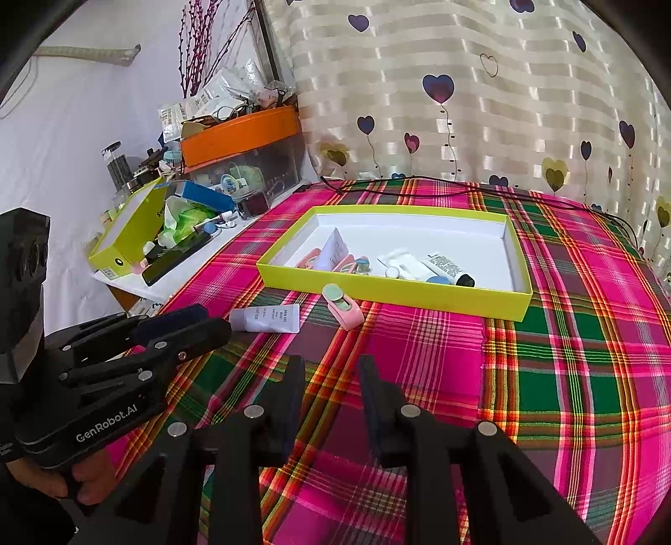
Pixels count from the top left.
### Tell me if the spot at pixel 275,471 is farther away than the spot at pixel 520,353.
No.

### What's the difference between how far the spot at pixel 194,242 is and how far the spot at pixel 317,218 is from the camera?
7.3 cm.

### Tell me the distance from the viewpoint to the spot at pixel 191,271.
39.4 cm.

